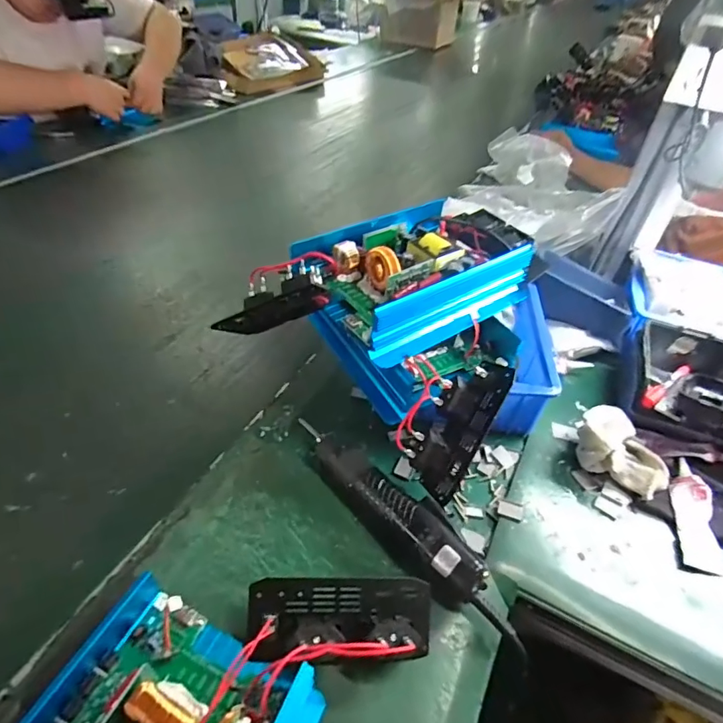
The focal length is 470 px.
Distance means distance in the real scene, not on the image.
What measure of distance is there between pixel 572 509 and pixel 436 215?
36.4cm

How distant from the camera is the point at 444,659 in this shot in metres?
0.367

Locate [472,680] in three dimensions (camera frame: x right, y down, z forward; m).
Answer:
(0.087, 0.249, 0.367)

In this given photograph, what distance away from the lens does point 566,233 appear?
2.353 feet

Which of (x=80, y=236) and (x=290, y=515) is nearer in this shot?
(x=290, y=515)

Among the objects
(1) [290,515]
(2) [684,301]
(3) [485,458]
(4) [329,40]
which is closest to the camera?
(1) [290,515]

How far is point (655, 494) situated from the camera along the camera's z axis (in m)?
0.490

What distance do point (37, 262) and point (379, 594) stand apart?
4.022 feet

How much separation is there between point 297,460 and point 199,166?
1214 millimetres

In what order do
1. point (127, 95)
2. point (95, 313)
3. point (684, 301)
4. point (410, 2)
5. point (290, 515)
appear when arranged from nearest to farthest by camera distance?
point (290, 515) → point (684, 301) → point (127, 95) → point (95, 313) → point (410, 2)

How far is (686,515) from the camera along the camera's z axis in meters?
0.472

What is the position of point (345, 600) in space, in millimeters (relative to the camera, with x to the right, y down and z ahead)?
(-12, 191, 375)

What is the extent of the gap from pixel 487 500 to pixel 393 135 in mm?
2462

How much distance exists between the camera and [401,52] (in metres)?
2.216

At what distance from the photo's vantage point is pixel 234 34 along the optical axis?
1630mm

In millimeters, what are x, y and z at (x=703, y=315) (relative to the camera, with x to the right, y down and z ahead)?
(436, -59, 599)

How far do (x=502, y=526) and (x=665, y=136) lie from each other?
52.9cm

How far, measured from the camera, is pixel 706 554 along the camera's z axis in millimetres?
447

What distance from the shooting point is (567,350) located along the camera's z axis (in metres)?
0.643

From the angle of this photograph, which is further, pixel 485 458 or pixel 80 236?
pixel 80 236

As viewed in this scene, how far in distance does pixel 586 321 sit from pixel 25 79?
4.000 ft

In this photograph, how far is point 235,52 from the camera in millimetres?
1507

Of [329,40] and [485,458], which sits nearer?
[485,458]
